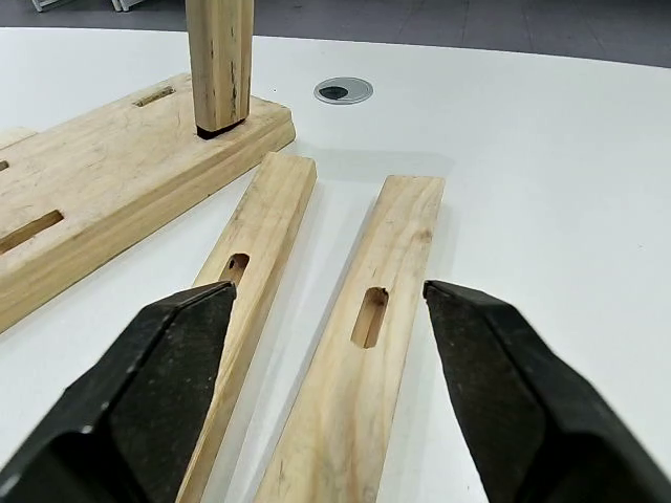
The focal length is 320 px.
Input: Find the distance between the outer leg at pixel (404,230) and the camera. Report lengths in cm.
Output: 18.7 cm
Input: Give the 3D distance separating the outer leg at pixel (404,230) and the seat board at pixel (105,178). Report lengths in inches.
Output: 7.8 in
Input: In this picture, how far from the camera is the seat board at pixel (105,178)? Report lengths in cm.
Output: 21.3 cm
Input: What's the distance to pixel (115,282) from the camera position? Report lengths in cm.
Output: 18.7 cm
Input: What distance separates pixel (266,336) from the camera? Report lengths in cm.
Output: 16.6 cm
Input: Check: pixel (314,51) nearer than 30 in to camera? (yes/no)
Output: yes
